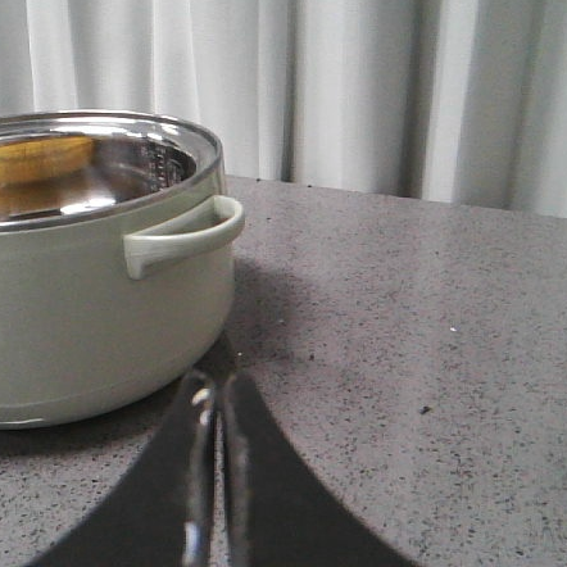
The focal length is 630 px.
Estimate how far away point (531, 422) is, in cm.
35.7
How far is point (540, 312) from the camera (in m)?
0.465
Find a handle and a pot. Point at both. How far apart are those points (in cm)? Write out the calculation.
Handle: pixel (204, 226), depth ≈ 34.1 cm
Pot: pixel (27, 271), depth ≈ 30.5 cm
Difference in the image plane ≈ 8.8 cm
Depth difference = 34.1 - 30.5 = 3.6 cm
Distance = √(difference in the image plane² + depth difference²) = √(8.8² + 3.6²) = 9.5 cm
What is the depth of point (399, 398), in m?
0.379
